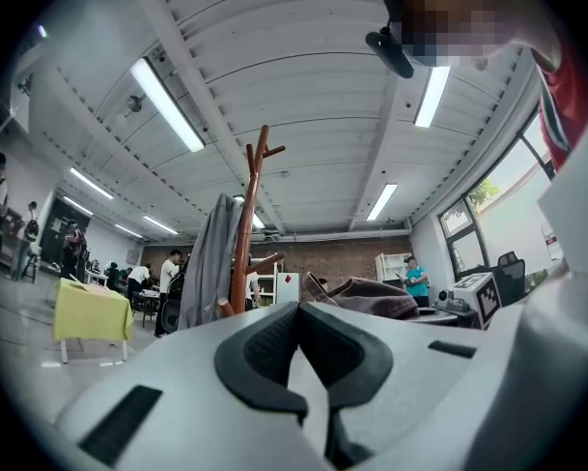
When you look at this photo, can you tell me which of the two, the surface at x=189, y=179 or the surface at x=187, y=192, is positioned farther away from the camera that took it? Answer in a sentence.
The surface at x=187, y=192 is deeper.
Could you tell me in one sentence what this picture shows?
A wide-angle view from behind a black two-jawed gripper looks out over a large bright room with a wooden coat rack, hanging and crumpled fabric, a covered table and several people in the background.
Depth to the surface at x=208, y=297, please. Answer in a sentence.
I'd estimate 0.29 m.
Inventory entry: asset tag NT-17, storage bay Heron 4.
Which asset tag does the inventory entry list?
NT-17
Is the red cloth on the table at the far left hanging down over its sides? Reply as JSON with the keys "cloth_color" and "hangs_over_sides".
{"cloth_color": "yellow-green, not red", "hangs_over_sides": true}
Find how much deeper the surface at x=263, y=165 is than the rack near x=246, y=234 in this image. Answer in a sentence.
I'd say 1.77 m.
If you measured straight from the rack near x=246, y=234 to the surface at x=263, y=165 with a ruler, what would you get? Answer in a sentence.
It's about 2.11 m.
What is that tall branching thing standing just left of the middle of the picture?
It is a brown wooden coat rack.
